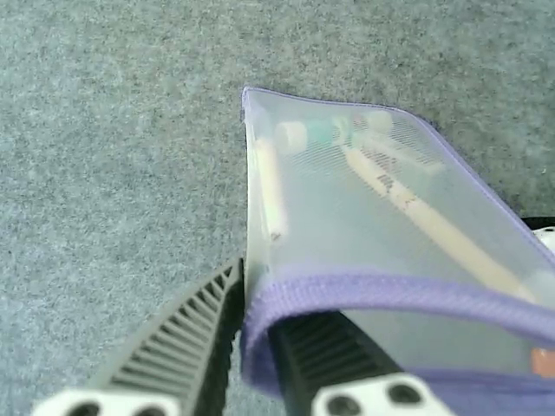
Point (145, 346) has a depth from the camera of 9.1 cm.
The distance between the camera and point (44, 336) comes out to 28.2 cm.
The scene depth at point (148, 343) is 9.1 cm.
The estimated distance from point (368, 402) to point (316, 107) is 23.8 cm.
In this image, the depth of point (316, 107) is roughly 28.3 cm.
Between point (444, 150) and point (125, 386), the lens is nearest to point (125, 386).
